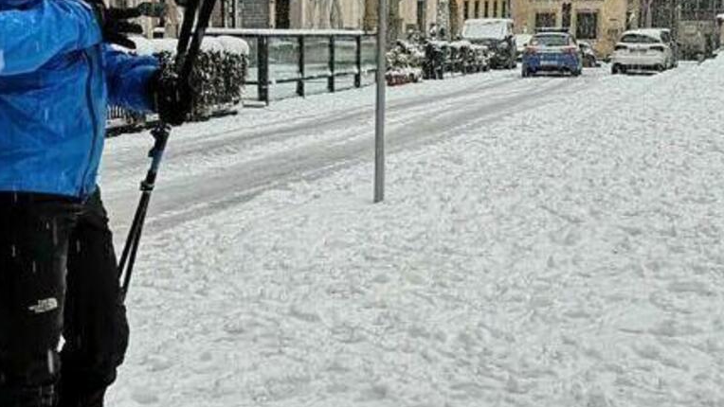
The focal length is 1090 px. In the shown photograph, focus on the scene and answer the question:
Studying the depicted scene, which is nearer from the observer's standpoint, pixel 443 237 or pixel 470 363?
pixel 470 363

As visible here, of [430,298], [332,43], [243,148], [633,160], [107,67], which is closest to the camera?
[107,67]

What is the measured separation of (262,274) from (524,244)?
1700 millimetres

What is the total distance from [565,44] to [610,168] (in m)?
25.8

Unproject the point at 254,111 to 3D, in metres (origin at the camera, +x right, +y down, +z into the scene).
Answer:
(-1.88, -1.62, 19.10)

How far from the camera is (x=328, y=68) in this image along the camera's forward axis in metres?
24.4

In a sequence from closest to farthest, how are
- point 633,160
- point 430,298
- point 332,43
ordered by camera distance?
point 430,298, point 633,160, point 332,43

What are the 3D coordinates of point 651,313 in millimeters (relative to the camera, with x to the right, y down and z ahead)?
(1336, 509, 5042)

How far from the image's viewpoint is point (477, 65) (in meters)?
38.7

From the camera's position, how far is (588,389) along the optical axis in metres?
4.02

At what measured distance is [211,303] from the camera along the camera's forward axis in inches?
213

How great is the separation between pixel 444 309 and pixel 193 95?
2.55 meters

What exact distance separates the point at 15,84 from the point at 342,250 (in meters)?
4.35

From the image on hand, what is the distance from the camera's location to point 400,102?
21498mm

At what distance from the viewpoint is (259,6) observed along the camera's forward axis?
37.1 metres

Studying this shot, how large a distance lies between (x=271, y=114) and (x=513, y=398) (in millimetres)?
14999

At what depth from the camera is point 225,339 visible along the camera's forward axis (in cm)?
475

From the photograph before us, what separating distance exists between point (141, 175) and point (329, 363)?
670 centimetres

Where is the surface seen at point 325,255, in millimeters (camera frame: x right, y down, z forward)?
(-218, 308, 6516)

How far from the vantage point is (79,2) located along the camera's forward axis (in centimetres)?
249

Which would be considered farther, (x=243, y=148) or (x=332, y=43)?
(x=332, y=43)

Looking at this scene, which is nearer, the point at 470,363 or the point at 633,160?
the point at 470,363

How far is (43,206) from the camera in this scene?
247cm
